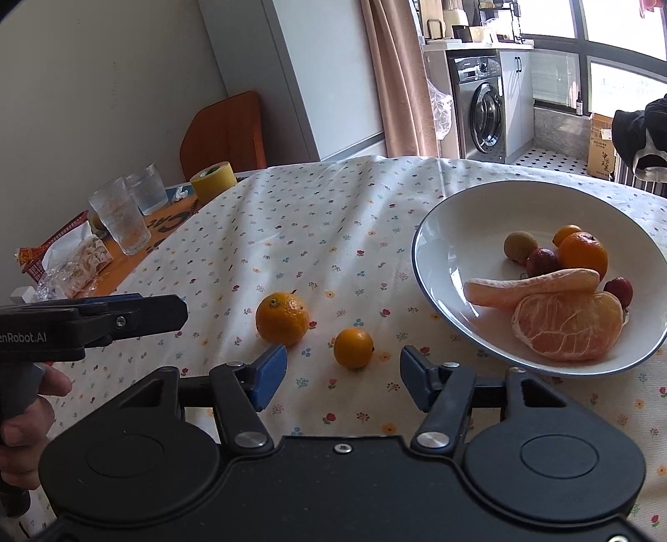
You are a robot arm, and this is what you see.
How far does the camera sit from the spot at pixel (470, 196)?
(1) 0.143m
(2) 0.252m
(2)
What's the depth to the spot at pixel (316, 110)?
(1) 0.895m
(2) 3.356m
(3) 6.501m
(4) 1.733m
(1)
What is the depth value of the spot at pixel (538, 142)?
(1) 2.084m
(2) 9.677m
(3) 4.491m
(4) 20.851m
(1)
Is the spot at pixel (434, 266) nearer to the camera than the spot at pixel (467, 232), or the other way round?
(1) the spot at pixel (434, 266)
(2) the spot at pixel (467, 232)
(1)
